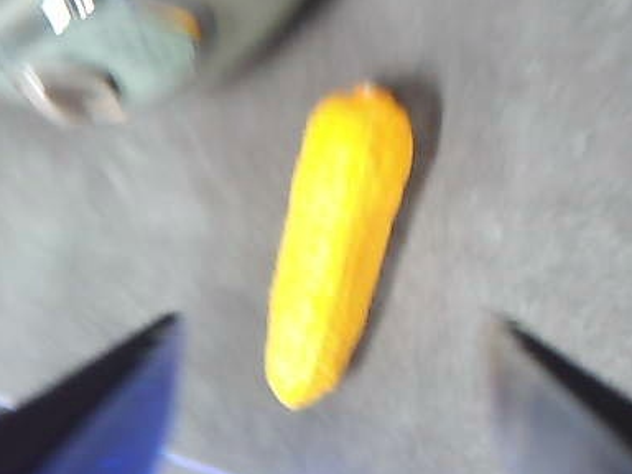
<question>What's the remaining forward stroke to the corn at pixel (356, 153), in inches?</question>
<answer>6.5 inches</answer>
